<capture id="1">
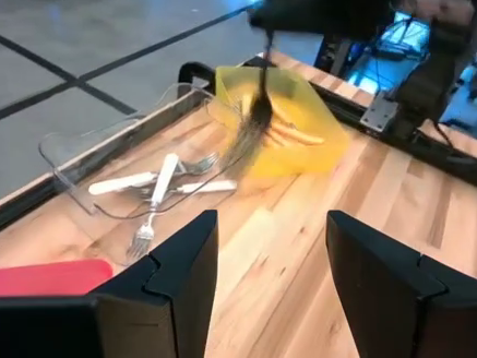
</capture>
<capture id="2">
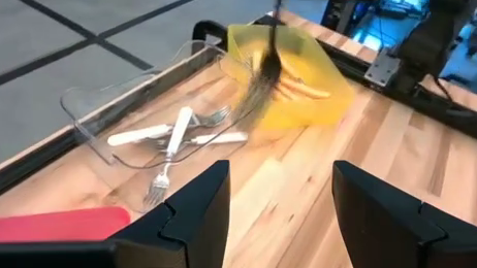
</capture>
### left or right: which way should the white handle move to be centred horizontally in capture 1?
right

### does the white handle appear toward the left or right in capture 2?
left

